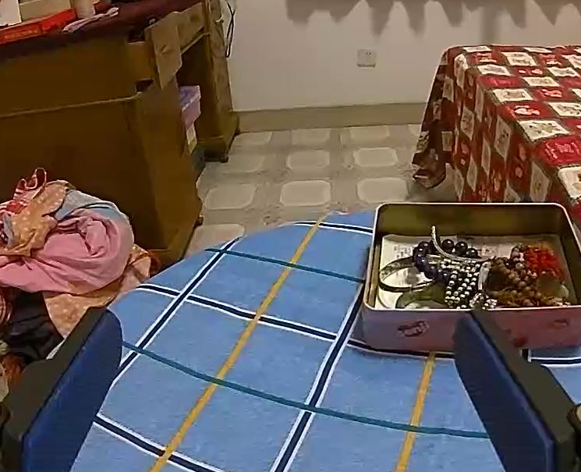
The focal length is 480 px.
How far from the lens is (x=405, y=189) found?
1.773 meters

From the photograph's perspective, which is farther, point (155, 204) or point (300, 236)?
point (155, 204)

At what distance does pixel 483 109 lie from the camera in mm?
979

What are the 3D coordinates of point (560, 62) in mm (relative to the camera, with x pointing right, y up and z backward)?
(740, 454, -1096)

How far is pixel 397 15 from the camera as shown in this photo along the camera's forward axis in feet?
6.576

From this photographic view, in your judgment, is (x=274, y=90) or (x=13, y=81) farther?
(x=274, y=90)

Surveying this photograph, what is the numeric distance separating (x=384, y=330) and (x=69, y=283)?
949 millimetres

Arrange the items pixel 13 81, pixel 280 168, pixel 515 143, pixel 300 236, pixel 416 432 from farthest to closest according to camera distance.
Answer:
pixel 280 168 → pixel 13 81 → pixel 515 143 → pixel 300 236 → pixel 416 432

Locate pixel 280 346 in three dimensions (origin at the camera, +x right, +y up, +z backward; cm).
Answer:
(-0.8, -9.3, -39.6)

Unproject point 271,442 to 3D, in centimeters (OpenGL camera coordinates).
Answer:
(-1.3, -14.7, -31.9)

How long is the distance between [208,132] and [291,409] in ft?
5.892

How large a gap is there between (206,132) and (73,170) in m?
0.854

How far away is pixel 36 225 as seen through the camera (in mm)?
1075

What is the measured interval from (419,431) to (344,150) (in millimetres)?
1859

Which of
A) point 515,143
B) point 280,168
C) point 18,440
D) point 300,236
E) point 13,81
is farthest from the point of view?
point 280,168

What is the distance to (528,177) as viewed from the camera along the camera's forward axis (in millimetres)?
749

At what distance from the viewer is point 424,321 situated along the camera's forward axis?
0.361 meters

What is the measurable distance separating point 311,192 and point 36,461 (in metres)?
1.763

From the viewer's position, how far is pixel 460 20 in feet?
6.513

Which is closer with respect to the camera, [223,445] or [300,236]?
[223,445]

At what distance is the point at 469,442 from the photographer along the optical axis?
0.298 metres

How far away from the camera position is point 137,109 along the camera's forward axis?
1.129 meters

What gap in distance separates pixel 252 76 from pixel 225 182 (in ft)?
2.050
